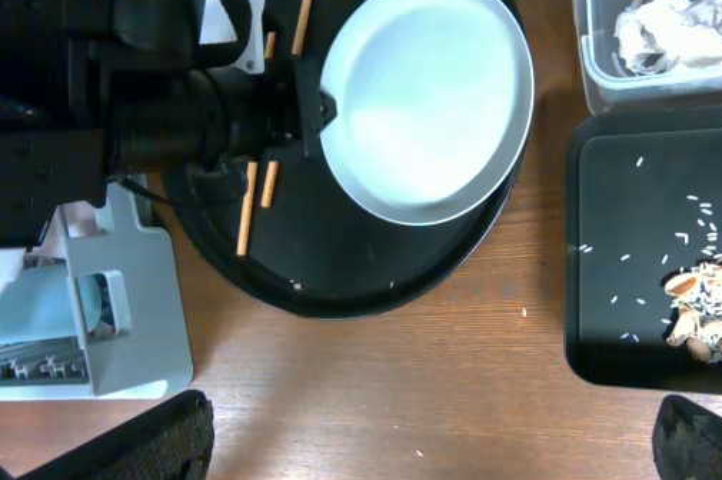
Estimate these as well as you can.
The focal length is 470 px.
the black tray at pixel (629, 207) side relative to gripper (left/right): right
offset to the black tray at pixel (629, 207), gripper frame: right: 0.147 m; down: 0.045 m; forward: 0.257 m
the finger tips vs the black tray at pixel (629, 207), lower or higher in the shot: lower
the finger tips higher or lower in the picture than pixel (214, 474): higher
